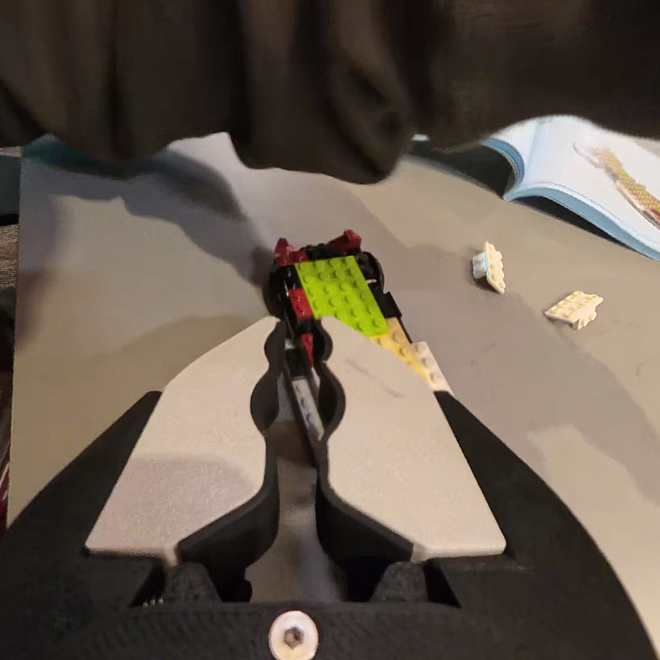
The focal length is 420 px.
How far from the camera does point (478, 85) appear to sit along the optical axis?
123mm

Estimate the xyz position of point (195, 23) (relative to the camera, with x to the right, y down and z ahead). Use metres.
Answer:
(-0.046, -0.104, 0.145)

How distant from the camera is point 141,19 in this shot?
145 millimetres

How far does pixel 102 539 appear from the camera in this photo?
61 millimetres

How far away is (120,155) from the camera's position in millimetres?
196

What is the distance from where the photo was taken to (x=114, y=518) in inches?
2.53

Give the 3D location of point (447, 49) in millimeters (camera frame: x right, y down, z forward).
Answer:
(30, -73, 116)

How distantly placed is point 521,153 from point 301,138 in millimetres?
189

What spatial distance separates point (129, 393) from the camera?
0.180 metres

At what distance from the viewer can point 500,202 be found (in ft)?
1.006

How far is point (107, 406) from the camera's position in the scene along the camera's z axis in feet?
0.573

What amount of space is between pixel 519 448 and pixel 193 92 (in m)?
0.209

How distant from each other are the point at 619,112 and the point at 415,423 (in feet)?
0.331

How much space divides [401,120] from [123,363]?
15.3 centimetres

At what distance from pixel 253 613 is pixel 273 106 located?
0.149 metres

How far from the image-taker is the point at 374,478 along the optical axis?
0.074 m

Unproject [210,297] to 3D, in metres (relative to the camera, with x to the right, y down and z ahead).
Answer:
(-0.063, -0.016, 0.217)
